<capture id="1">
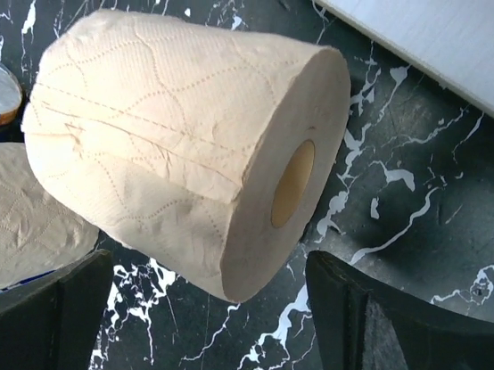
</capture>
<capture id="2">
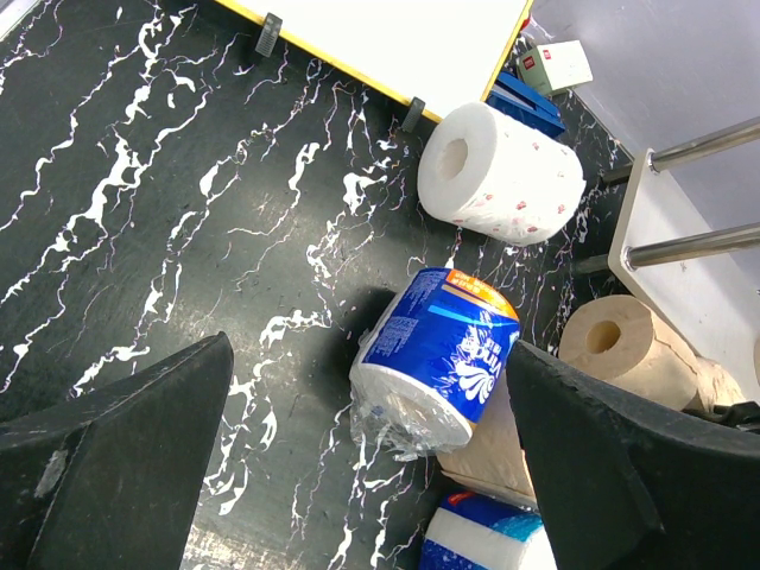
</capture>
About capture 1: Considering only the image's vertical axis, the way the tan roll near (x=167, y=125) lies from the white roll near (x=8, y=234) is up.
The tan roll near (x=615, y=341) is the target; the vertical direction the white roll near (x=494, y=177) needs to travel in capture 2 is down.
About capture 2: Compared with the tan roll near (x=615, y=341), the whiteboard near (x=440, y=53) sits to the left in the photo.
